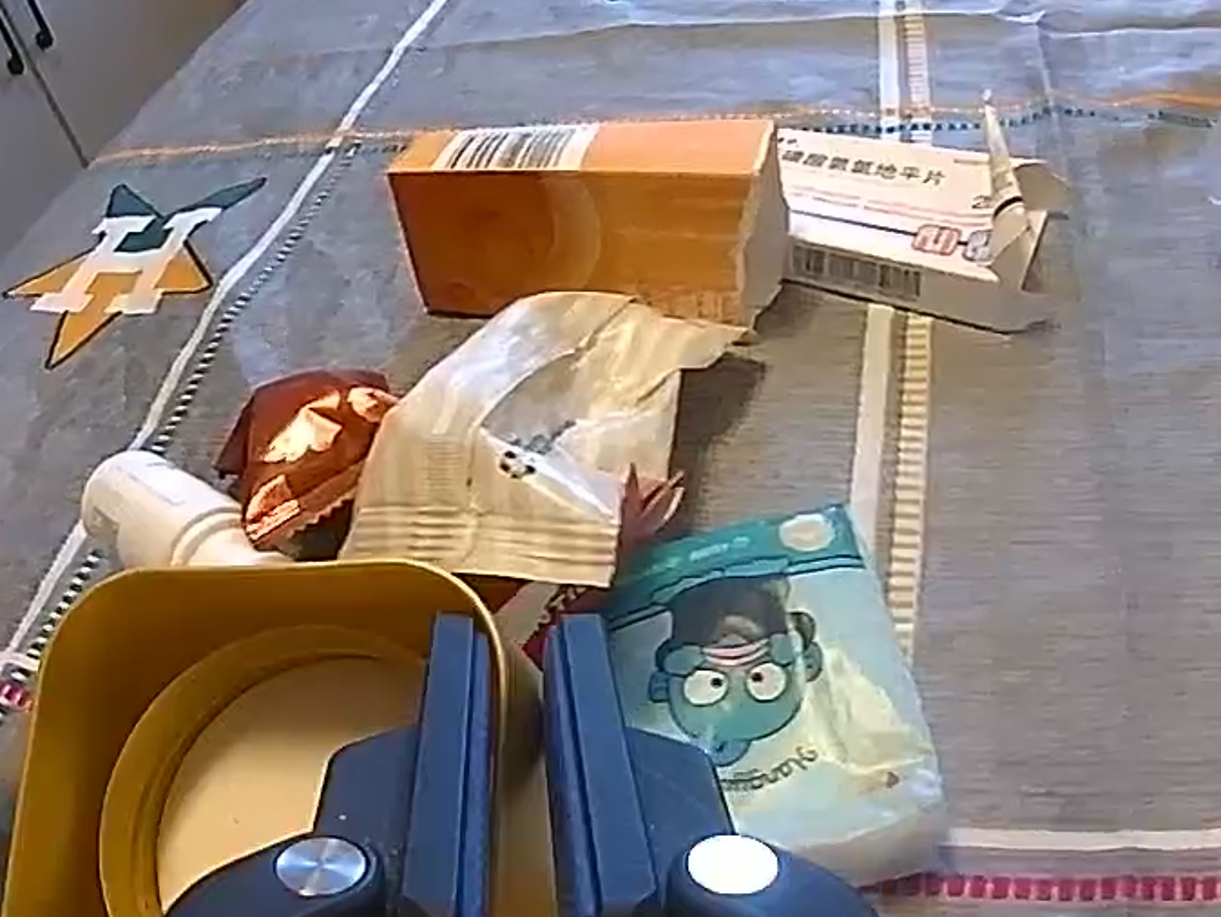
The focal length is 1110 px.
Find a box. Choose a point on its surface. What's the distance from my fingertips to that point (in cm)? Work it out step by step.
Where the fingertips would meet: pixel (505, 660), depth ≈ 12.9 cm
Box: pixel (662, 211), depth ≈ 27.8 cm
Ahead = object depth - fingertip depth = 27.8 - 12.9 = 14.9 cm
Right of the fingertips ≈ 4.1 cm
Down from the fingertips ≈ -7.3 cm
Total distance = √(ahead² + right² + down²) = √(14.9² + 4.1² + (-7.3)²) = 17.1 cm
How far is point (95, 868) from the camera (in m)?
0.123
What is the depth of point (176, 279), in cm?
37.9
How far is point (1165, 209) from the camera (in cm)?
27.6
